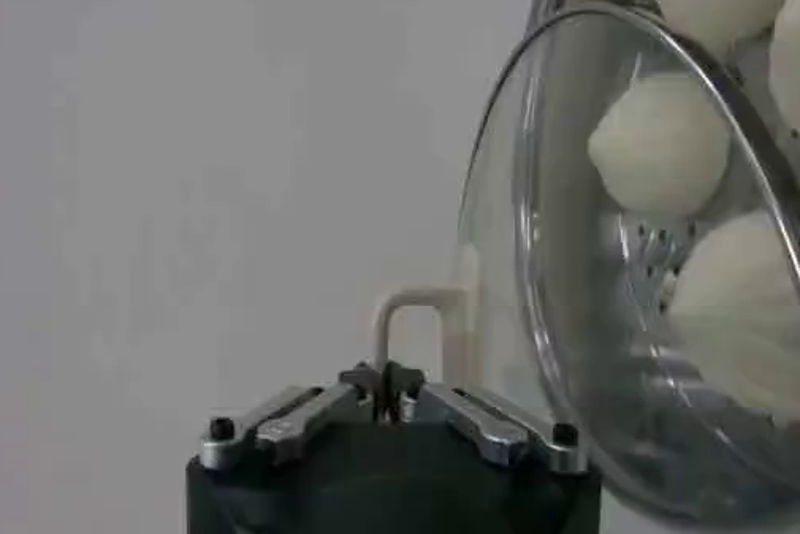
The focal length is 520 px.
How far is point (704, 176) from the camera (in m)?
0.241
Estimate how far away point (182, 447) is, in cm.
48.4
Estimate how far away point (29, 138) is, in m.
0.512
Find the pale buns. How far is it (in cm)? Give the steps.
Pixel: (661, 144)
Edge pixels: (612, 106), (717, 188)
Span in the image = √((717 − 612)² + (188 − 106)²) = 133 px
True span ≈ 6.5 cm
Depth = focal length × true span ÷ span in the image = 520 × 6.5 ÷ 133 = 25.4 cm
